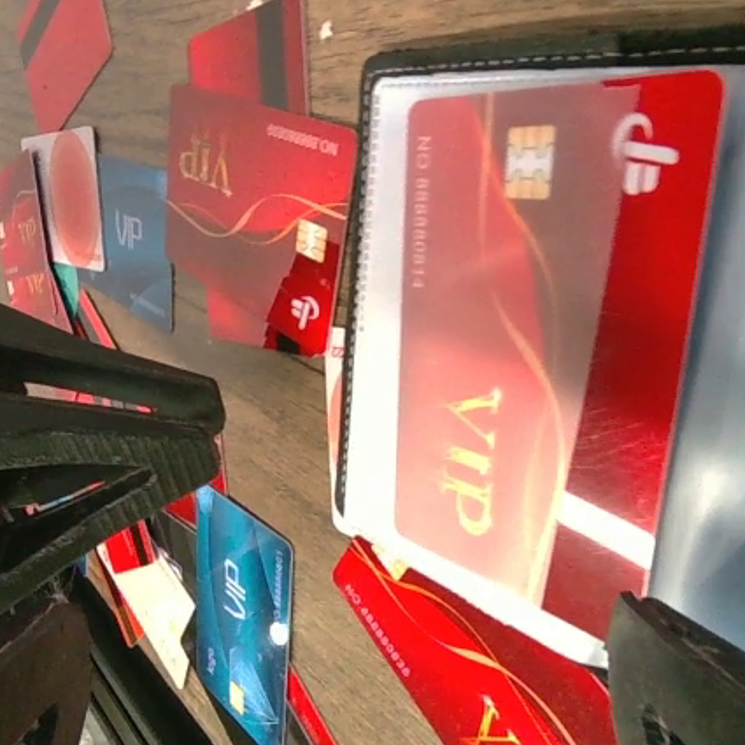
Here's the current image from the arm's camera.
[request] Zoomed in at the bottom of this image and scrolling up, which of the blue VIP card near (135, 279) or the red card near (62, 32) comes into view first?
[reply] the blue VIP card
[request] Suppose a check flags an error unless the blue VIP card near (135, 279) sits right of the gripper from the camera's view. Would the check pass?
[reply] no
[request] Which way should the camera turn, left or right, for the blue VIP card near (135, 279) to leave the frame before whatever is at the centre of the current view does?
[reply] right
